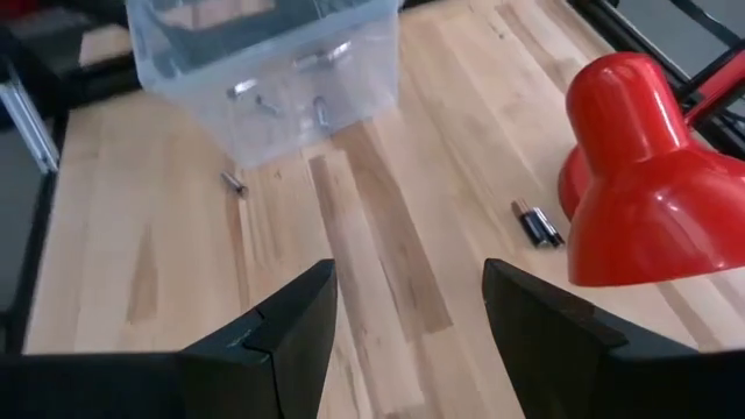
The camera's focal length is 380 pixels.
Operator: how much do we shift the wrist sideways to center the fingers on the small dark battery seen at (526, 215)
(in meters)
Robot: right 0.131 metres
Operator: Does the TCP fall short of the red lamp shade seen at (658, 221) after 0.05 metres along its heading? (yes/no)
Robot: yes
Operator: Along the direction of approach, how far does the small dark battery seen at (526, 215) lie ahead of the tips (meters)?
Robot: about 0.243 metres
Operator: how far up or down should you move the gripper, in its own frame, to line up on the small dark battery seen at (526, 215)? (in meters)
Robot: down 0.078 metres
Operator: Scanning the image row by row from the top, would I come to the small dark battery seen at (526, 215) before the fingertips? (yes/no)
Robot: yes
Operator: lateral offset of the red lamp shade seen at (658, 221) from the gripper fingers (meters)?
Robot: right 0.134 metres
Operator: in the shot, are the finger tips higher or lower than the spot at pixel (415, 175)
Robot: lower
